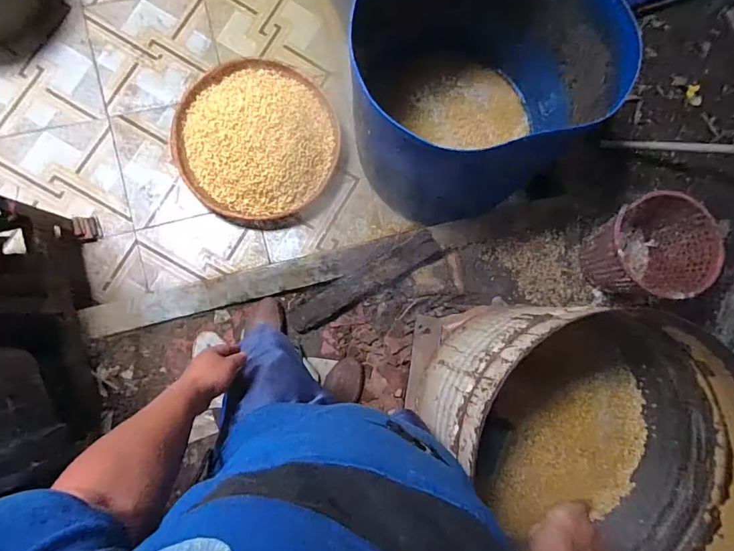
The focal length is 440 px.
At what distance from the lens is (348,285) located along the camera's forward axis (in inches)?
52.93

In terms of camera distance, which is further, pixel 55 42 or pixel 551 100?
pixel 55 42

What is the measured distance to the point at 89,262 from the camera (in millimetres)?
1413

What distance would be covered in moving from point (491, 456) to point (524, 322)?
34.4 cm

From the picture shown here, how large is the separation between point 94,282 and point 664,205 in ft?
5.825

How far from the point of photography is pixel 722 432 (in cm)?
87.4

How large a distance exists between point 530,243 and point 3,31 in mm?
1853

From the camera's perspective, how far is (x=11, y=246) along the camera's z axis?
1.138 metres

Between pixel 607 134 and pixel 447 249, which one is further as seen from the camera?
pixel 607 134

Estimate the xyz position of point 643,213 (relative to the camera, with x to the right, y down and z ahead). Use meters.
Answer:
(0.850, -0.189, 1.346)

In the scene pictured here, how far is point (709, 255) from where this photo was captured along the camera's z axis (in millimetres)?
1174

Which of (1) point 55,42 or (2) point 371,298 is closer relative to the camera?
(2) point 371,298

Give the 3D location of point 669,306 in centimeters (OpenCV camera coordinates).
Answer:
(102.7, 10.8, 148.3)

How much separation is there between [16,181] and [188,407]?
135.6 centimetres

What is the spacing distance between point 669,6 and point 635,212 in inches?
28.79

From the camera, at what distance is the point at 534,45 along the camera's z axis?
4.324 ft

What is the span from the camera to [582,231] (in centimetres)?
140.4

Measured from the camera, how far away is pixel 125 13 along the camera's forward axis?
150.4 centimetres

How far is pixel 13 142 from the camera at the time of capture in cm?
144.0

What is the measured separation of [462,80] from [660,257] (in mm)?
834

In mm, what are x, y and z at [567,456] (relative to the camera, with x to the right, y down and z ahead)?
(499, 450, 1080)
